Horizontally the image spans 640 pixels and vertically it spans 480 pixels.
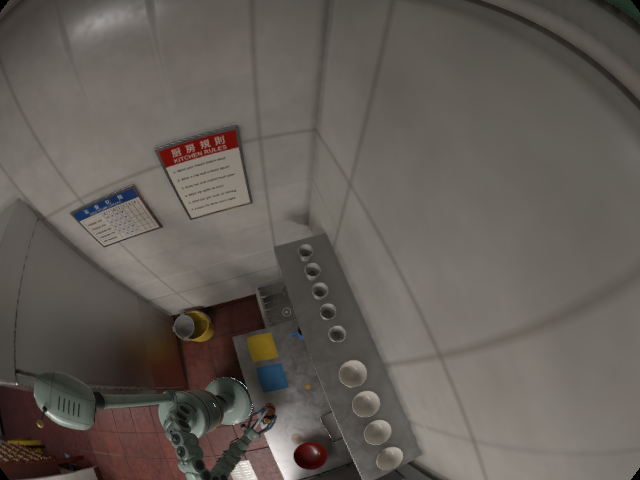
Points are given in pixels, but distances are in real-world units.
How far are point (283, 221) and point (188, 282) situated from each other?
0.928m

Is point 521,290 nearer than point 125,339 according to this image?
Yes

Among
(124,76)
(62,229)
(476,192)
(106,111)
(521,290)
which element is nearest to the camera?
(521,290)

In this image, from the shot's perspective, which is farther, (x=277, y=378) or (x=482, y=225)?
(x=277, y=378)

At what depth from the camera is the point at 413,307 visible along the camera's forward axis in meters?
0.602

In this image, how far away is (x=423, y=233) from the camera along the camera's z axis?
1.626 feet

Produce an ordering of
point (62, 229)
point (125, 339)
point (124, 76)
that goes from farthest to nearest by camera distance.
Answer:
1. point (125, 339)
2. point (62, 229)
3. point (124, 76)

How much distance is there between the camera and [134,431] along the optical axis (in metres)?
1.347

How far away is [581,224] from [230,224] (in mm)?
1386

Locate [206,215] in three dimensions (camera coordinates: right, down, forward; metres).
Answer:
(-0.585, -0.126, 1.122)

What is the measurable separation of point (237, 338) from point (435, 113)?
155.2 centimetres

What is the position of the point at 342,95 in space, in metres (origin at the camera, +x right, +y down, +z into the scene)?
(0.071, -0.455, 0.649)

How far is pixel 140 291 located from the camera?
146.1 centimetres

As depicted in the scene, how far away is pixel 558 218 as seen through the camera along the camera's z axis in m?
0.194

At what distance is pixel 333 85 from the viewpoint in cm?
67.9

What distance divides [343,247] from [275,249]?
13.37 inches

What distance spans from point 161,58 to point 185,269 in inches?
52.82

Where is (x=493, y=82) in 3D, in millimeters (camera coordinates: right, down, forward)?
(247, -224, 219)

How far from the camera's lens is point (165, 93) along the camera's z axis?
0.564 m

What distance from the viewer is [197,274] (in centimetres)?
157.5

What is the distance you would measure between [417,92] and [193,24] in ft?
2.171

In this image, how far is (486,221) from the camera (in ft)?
1.055

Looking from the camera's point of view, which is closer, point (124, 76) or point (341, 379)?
point (124, 76)
